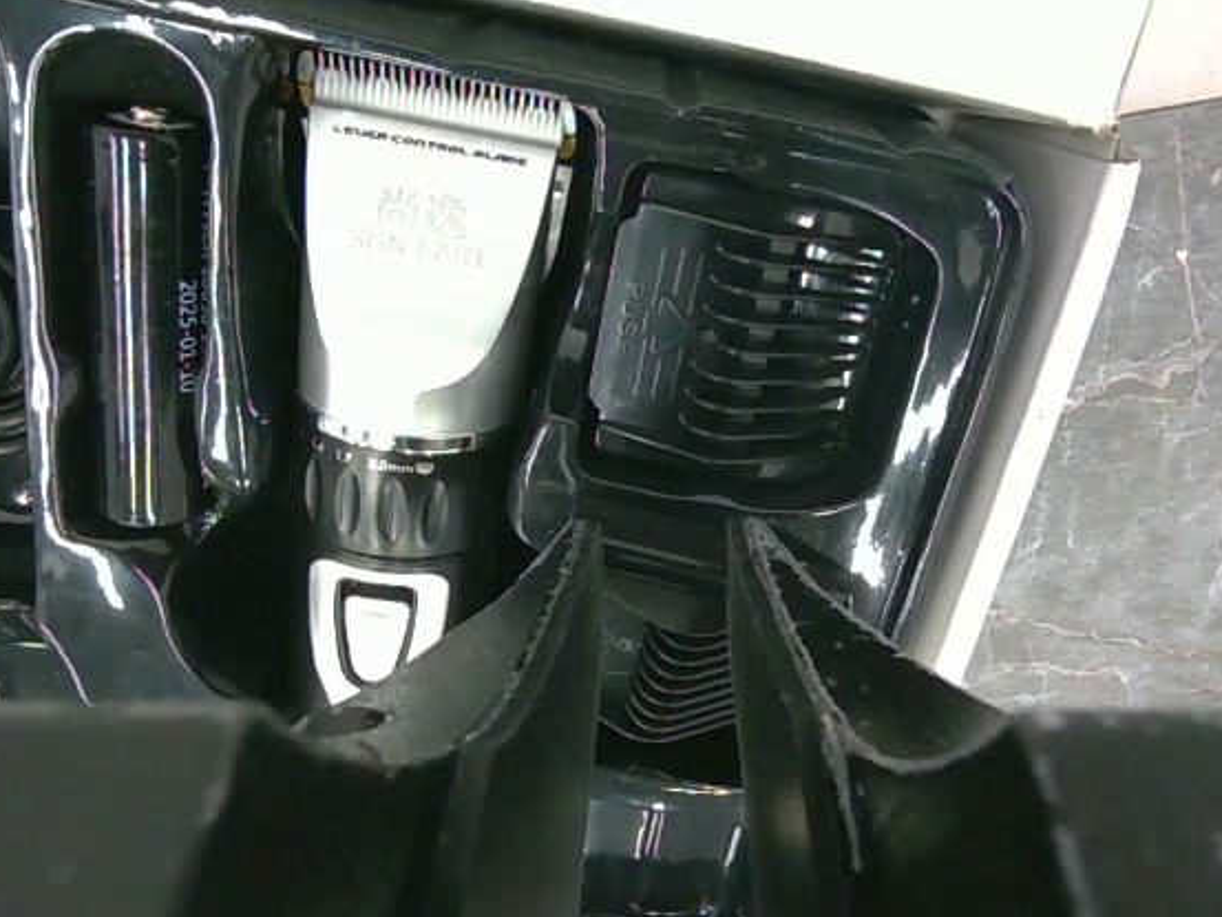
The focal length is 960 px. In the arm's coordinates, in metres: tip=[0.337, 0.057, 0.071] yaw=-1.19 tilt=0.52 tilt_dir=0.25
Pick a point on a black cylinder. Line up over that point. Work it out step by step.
Black cylinder: at (149, 146)
Spot straight below the gripper: (661, 503)
Offset right in the picture ~ -0.072 m
Offset up in the picture ~ 0.059 m
Picture right, in the arm's axes = (cos(yaw), sin(yaw)) = (cos(-1.19), sin(-1.19)) = (0.372, -0.928)
Picture up, in the arm's axes = (-sin(yaw), cos(yaw)) = (0.928, 0.372)
Move = offset right * picture right + offset up * picture up = -0.072 * (0.372, -0.928) + 0.059 * (0.928, 0.372) = (0.028, 0.089) m
New position = tip + move = (0.337, 0.057) + (0.028, 0.089) = (0.365, 0.146) m
Distance to move = sqrt(0.028**2 + 0.089**2) = 0.093 m
Lined up to begin with (within 0.02 m)? 0.093 >= 0.02, so no
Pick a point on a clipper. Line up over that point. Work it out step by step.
Clipper: at (440, 149)
Spot straight below the gripper: (661, 503)
Offset right in the picture ~ -0.033 m
Offset up in the picture ~ 0.057 m
Picture right, in the arm's axes = (cos(yaw), sin(yaw)) = (cos(-1.19), sin(-1.19)) = (0.372, -0.928)
Picture up, in the arm's axes = (-sin(yaw), cos(yaw)) = (0.928, 0.372)
Move = offset right * picture right + offset up * picture up = -0.033 * (0.372, -0.928) + 0.057 * (0.928, 0.372) = (0.041, 0.052) m
New position = tip + move = (0.337, 0.057) + (0.041, 0.052) = (0.378, 0.109) m
Distance to move = sqrt(0.041**2 + 0.052**2) = 0.066 m
Lined up to begin with (within 0.02 m)? 0.066 >= 0.02, so no
